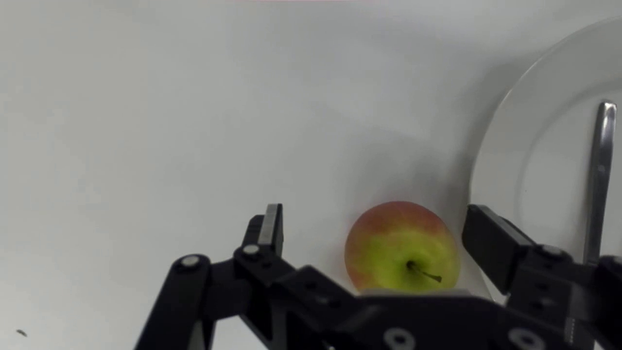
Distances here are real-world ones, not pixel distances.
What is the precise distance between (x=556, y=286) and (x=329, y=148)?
175mm

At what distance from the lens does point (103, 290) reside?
255 millimetres

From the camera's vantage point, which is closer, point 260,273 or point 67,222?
point 260,273

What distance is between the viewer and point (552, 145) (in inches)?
10.08

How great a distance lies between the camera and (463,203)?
0.856ft

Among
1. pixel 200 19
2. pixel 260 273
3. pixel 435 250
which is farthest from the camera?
pixel 200 19

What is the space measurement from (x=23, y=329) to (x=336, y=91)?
0.917 ft

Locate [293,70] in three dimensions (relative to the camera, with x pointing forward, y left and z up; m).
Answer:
(0.251, 0.013, 0.075)

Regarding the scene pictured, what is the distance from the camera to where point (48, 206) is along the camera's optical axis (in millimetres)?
250

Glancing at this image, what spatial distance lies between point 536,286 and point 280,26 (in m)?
0.220

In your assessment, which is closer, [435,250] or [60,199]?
[435,250]

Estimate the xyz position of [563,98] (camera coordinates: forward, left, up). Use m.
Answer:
(0.248, -0.175, 0.054)

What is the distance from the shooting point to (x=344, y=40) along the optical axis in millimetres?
252

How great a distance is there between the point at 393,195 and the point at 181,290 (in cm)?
18.8

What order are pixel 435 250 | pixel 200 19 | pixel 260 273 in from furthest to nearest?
pixel 200 19 > pixel 435 250 > pixel 260 273

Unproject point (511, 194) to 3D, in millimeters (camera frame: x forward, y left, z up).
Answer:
(252, -141, -12)

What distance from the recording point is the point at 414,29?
253mm

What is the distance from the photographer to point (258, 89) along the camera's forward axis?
9.88 inches

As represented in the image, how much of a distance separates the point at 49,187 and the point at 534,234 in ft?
1.142

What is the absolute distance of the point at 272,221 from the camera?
0.140m

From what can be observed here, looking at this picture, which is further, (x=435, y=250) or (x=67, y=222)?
(x=67, y=222)

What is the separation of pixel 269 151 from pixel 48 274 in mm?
179

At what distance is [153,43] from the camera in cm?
24.7
